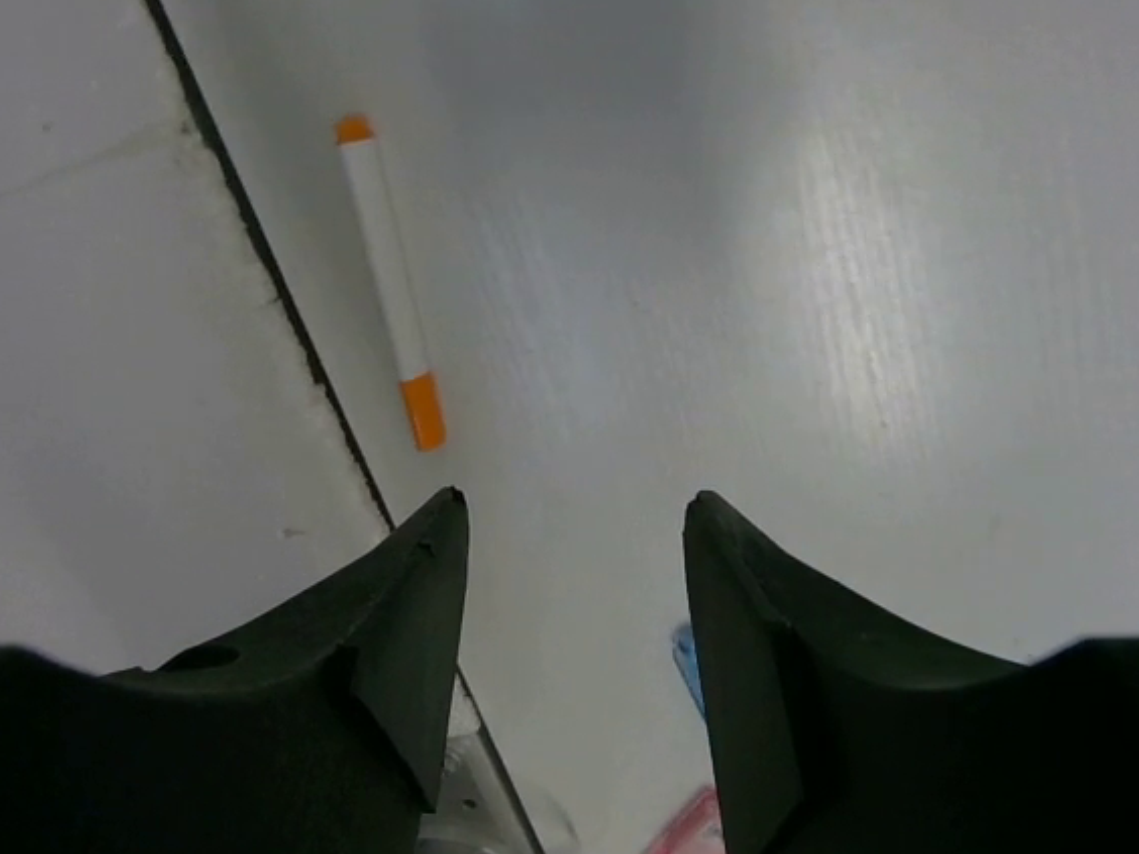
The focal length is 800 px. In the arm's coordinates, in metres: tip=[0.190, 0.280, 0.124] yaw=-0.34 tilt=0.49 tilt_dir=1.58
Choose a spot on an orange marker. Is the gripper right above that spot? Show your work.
Orange marker: pixel (358, 146)
Where the gripper would land: (649, 297)
Gap right in the picture: about -0.099 m
Gap up in the picture: about 0.050 m
Picture right, in the arm's axes = (cos(yaw), sin(yaw)) = (cos(-0.34), sin(-0.34)) = (0.943, -0.333)
Picture up, in the arm's axes = (-sin(yaw), cos(yaw)) = (0.333, 0.943)
Move = gap right * picture right + gap up * picture up = -0.099 * (0.943, -0.333) + 0.050 * (0.333, 0.943) = (-0.077, 0.080) m
New position = tip + move = (0.190, 0.280) + (-0.077, 0.080) = (0.113, 0.360) m
Distance to move = sqrt((-0.077)^2 + 0.080^2) = 0.111 m
Lined up (within 0.02 m)? 0.111 >= 0.02, so no
